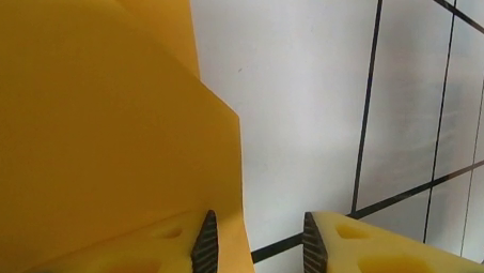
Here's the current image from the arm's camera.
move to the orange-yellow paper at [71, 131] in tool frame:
3.1 centimeters left, 3.3 centimeters up, 1.1 centimeters back
